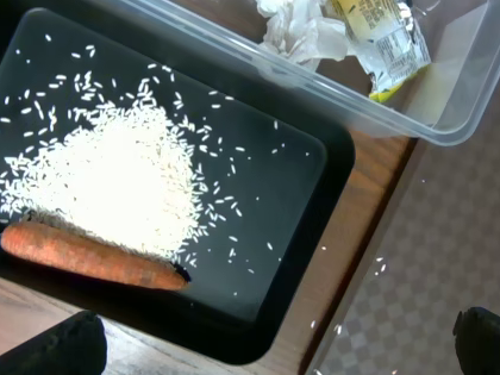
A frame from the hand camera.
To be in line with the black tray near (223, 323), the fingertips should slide 42 mm left.
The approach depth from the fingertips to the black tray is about 157 mm.
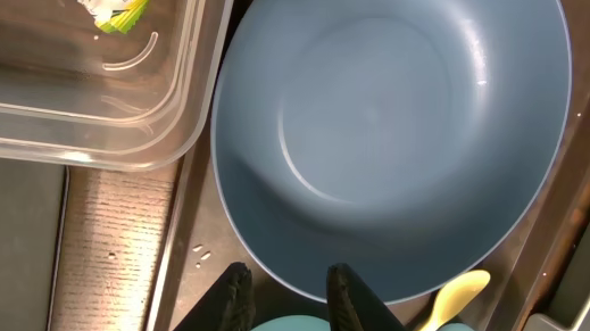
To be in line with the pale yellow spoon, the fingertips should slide 136 mm right.
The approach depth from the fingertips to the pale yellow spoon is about 137 mm.
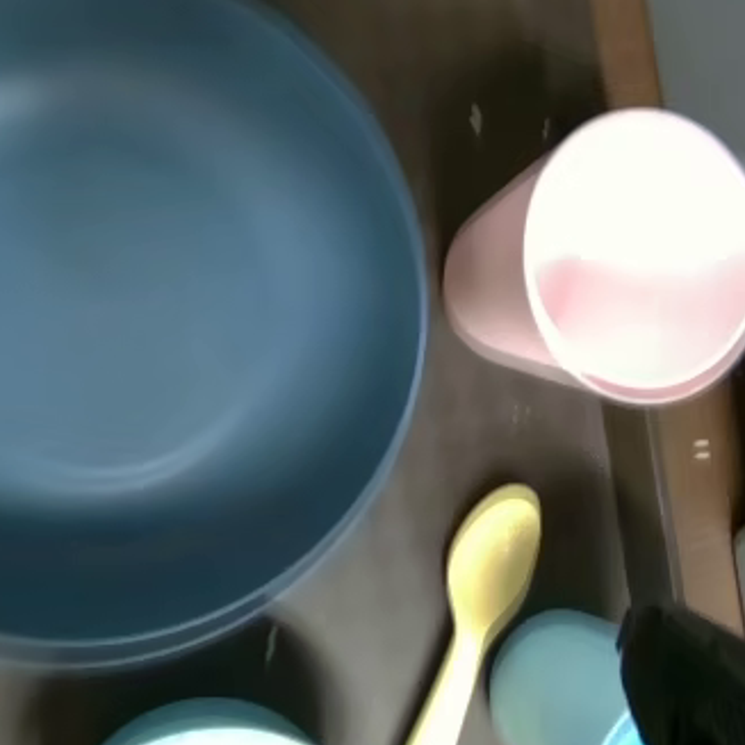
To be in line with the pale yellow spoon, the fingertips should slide 77 mm right.
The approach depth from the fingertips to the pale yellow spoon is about 151 mm.
